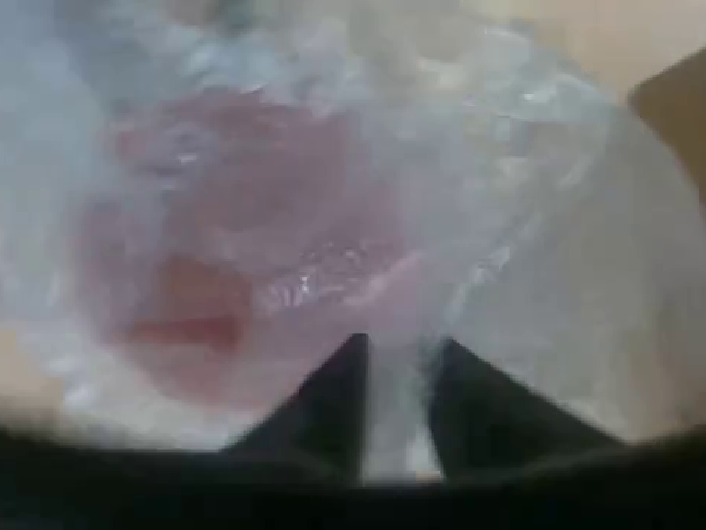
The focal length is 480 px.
**Question:** Camera-to-spot at pixel column 649, row 377 range, in millimetres?
**Answer:** approx. 248 mm

**Question:** For the spot at pixel column 137, row 427 and the spot at pixel column 281, row 480, which is farther from the camera?
**Answer:** the spot at pixel column 137, row 427

**Question:** Along the viewing direction, how far away is the spot at pixel column 131, row 147, in millimetres?
**Answer:** approx. 220 mm

**Question:** What's the range from the camera to the spot at pixel column 306, row 33, in millimetres?
**Answer:** approx. 231 mm

**Question:** Please report the distance between the lens and the spot at pixel column 416, row 87. Use millimetres.
**Answer:** approx. 240 mm

**Question:** For this image, determine the depth of the spot at pixel column 464, row 371. Use millimetres.
**Answer:** approx. 82 mm

**Question:** What distance is there between the spot at pixel column 416, row 87 and the spot at pixel column 131, row 147, in millimetres?
**Answer:** approx. 142 mm

